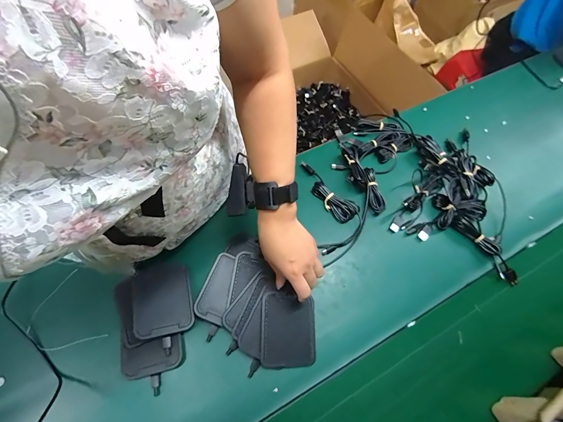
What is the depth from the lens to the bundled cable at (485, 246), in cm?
50.8
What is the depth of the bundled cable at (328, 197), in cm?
53.6
